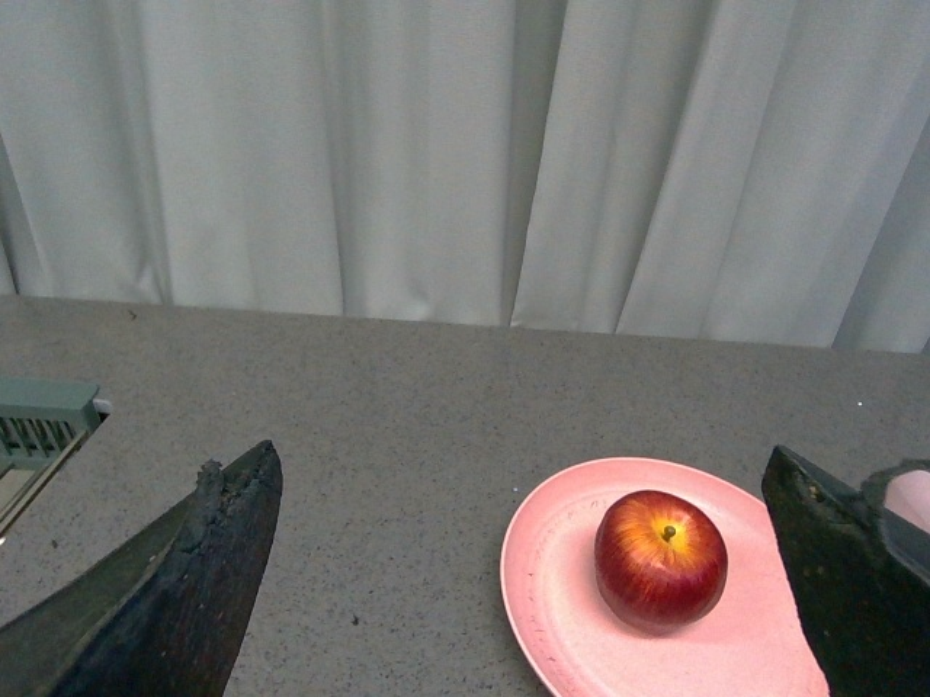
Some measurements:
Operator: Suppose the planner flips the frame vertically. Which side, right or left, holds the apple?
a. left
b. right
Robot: b
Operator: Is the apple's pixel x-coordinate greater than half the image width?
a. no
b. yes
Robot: b
